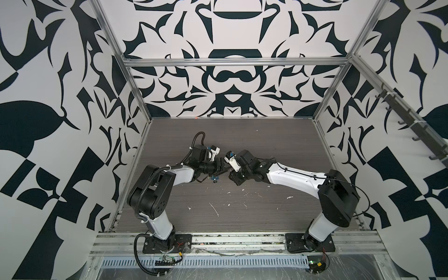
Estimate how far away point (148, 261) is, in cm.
71.6
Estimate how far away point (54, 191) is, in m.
0.576
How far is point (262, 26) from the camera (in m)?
0.838
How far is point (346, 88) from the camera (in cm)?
99.1
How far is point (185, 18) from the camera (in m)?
0.805
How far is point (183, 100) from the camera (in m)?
1.174
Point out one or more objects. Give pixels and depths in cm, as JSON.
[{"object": "white slotted cable duct", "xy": [119, 262], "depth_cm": 71.4}, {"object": "black hook rack", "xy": [425, 134], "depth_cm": 56.4}, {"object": "aluminium frame horizontal bar", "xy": [338, 61], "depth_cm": 96.5}]
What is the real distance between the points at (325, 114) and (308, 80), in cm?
29.0
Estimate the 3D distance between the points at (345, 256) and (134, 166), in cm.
112.3
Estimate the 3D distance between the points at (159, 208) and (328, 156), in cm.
102.6
